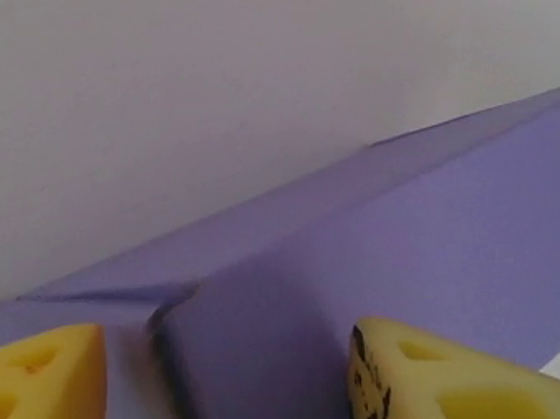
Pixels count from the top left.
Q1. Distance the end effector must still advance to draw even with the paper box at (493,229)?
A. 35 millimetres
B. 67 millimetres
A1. A.

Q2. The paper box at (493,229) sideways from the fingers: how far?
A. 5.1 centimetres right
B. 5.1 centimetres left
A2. A.

